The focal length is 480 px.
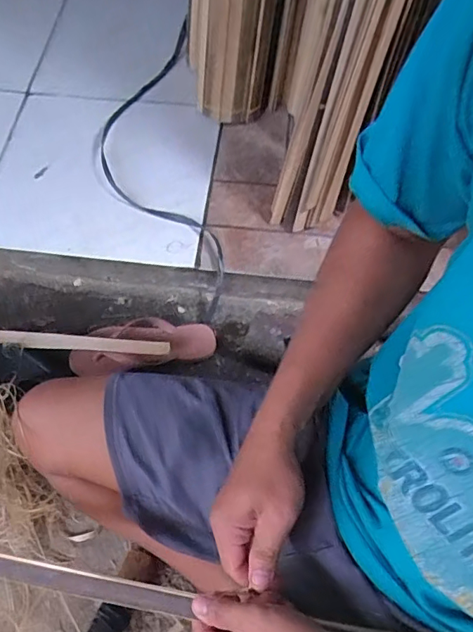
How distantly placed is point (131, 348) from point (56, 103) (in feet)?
2.07

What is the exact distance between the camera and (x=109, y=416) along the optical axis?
1.664ft

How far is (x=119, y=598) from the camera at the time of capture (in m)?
0.38

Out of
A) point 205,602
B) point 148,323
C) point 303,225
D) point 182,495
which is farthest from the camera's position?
point 303,225

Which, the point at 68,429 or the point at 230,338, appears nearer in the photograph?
the point at 68,429

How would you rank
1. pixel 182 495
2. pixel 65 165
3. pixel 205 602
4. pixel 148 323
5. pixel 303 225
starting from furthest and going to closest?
pixel 65 165 > pixel 303 225 > pixel 148 323 > pixel 182 495 > pixel 205 602

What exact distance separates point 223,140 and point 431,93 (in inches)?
28.56

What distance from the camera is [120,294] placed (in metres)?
0.86

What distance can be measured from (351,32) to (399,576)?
25.48 inches

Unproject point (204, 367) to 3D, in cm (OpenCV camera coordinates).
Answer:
(-5.9, 9.0, 78.1)

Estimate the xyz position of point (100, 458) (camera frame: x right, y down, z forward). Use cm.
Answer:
(-16.7, 17.3, 54.1)

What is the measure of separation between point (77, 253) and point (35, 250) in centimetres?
7.4

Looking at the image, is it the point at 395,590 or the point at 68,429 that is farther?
the point at 68,429

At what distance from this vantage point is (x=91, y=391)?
57.9 cm

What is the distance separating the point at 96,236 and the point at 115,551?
531 mm

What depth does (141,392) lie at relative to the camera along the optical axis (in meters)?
0.52

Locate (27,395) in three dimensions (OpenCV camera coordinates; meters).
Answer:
(-0.263, 0.100, 0.559)

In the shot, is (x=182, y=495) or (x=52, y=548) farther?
(x=52, y=548)

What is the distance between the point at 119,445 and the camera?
1.647ft

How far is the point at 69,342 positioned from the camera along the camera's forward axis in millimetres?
729

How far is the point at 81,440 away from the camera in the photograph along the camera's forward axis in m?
0.54

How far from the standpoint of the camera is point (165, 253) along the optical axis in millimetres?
849

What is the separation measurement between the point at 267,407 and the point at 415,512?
14.0cm
